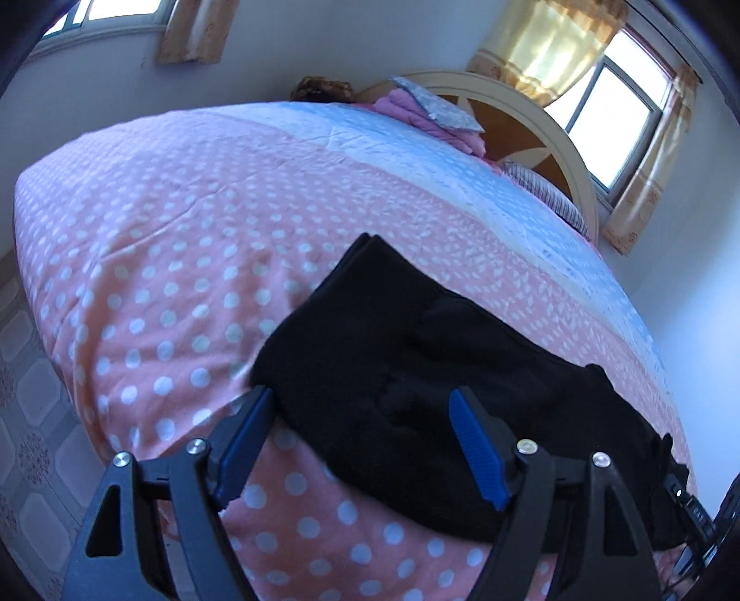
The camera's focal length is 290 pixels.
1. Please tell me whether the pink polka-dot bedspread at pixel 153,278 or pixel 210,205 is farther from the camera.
Pixel 210,205.
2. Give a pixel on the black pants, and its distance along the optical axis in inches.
416,370, 5.6 inches
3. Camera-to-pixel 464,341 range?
About 6.3 inches.
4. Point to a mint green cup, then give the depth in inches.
Not in the image.
